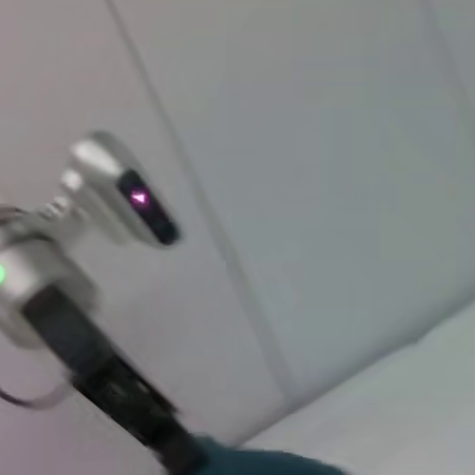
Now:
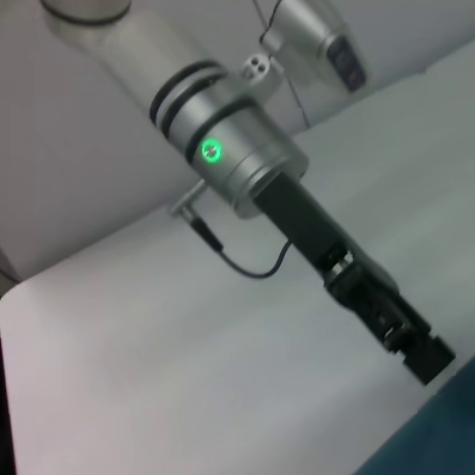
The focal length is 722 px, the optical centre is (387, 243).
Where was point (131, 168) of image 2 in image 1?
[102, 468]
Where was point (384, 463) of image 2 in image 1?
out of view
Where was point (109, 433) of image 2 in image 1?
out of view
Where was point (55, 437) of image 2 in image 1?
out of view
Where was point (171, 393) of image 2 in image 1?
out of view
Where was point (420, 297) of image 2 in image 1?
out of view
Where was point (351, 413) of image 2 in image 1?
out of view
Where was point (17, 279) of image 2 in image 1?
out of view
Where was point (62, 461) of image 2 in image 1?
out of view
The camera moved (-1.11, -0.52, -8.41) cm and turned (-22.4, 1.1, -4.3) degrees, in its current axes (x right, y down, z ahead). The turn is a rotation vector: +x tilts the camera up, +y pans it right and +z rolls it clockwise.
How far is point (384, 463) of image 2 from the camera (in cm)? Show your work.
Same point in image 1: out of view, so can't triangulate
Depth ≈ 42.4 cm
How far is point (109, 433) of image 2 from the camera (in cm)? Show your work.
Same point in image 1: out of view, so can't triangulate
Depth ≈ 54.4 cm
